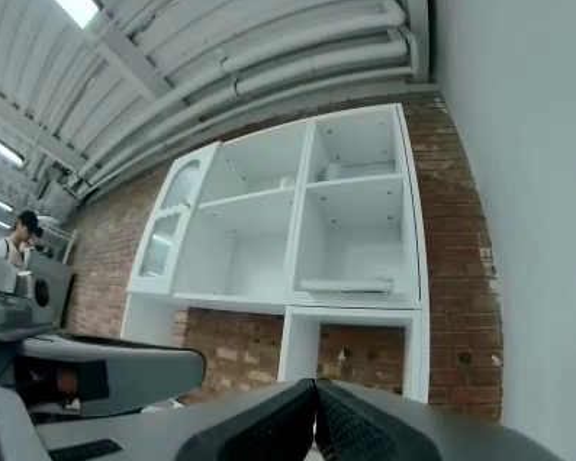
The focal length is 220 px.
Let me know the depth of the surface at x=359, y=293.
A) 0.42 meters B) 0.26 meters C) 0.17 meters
A
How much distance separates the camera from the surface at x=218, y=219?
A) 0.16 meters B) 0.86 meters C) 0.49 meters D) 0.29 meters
B
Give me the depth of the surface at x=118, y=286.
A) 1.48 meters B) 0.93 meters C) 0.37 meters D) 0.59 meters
A
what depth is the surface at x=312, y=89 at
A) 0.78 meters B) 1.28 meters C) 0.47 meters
B
